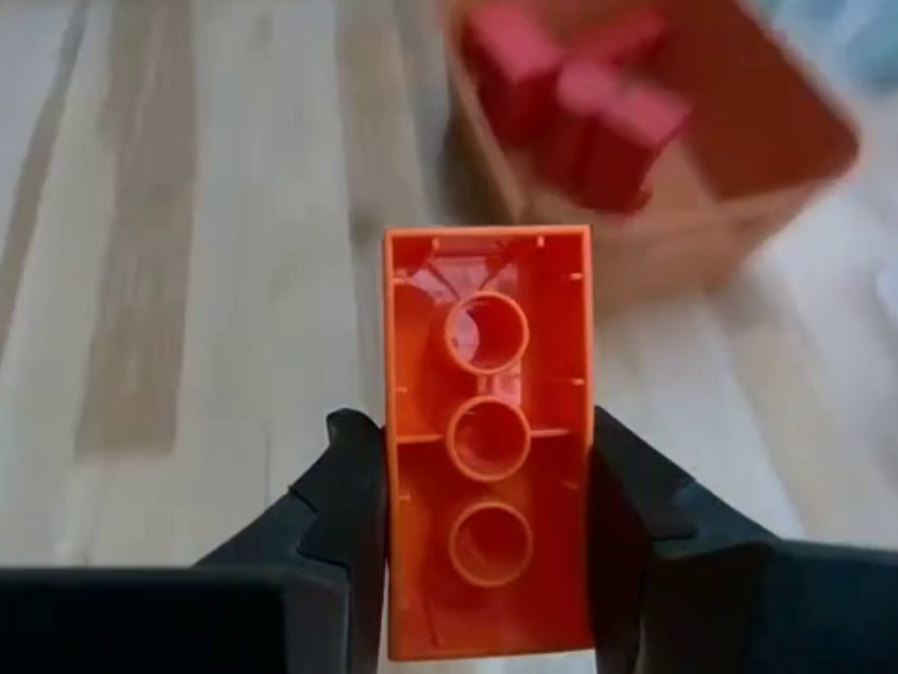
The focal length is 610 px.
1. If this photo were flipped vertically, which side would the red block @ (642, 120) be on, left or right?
right
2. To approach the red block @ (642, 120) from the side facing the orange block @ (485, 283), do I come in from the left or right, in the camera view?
left
